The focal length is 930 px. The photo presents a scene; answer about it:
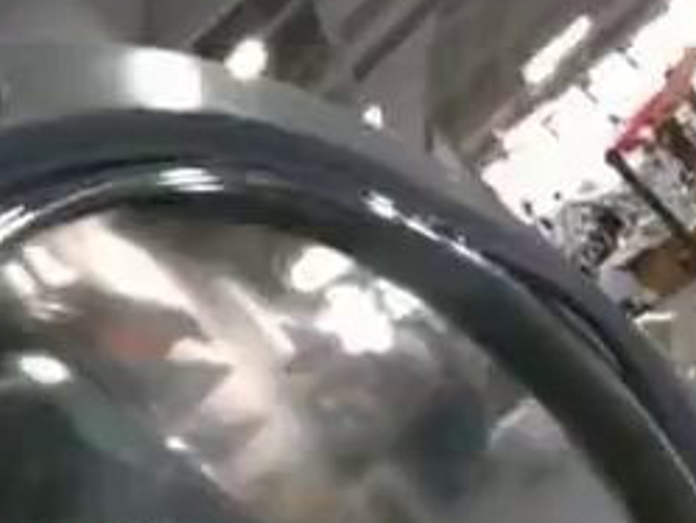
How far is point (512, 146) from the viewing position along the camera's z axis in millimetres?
7029

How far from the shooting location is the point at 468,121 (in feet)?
24.037

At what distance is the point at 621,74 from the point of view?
697.3cm

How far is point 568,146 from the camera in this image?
694.4 centimetres

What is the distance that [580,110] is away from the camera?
696.3 centimetres
